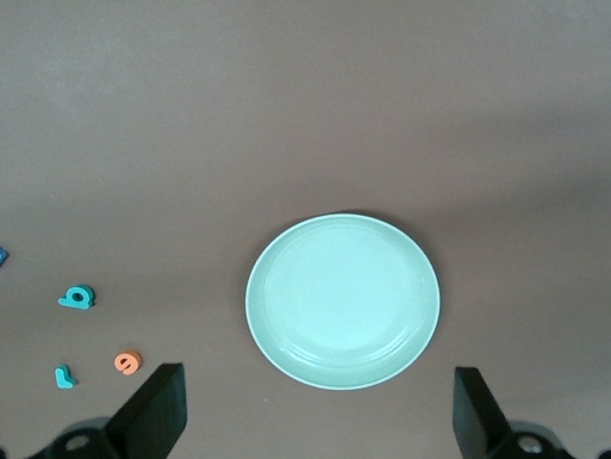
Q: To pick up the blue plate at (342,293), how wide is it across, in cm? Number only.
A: 19.8
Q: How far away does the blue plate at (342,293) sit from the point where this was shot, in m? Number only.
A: 0.492
